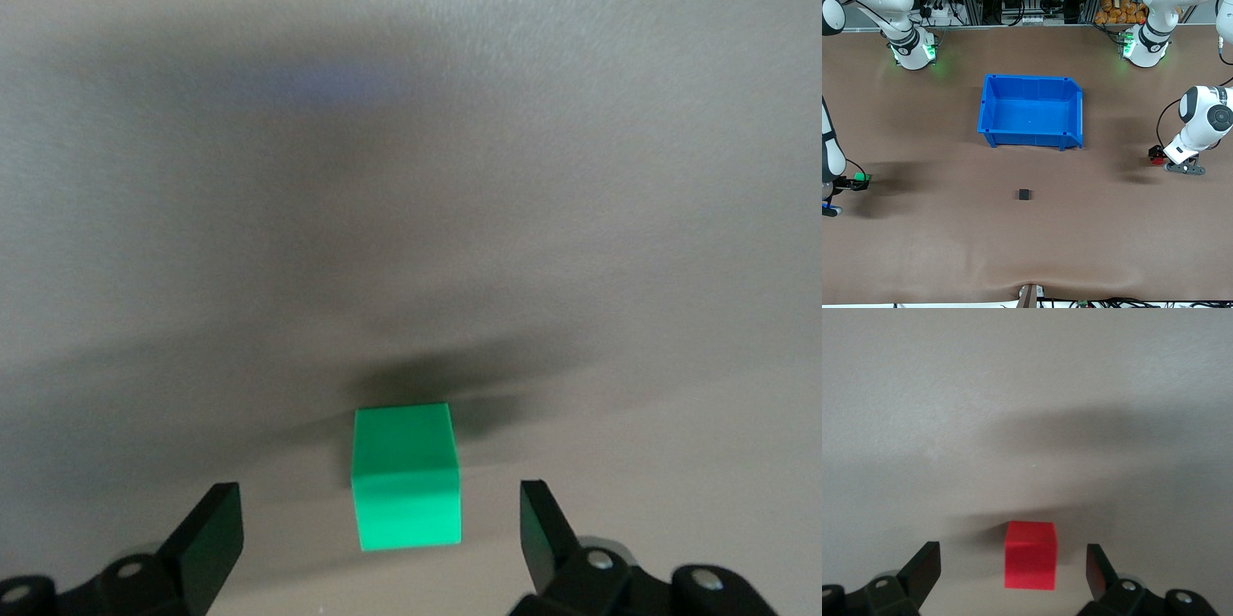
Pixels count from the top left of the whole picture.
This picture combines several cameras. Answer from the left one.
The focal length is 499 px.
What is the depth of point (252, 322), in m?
0.17
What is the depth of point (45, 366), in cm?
17.1
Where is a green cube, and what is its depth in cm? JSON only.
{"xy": [407, 479], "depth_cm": 15.8}
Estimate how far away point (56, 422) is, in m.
0.18
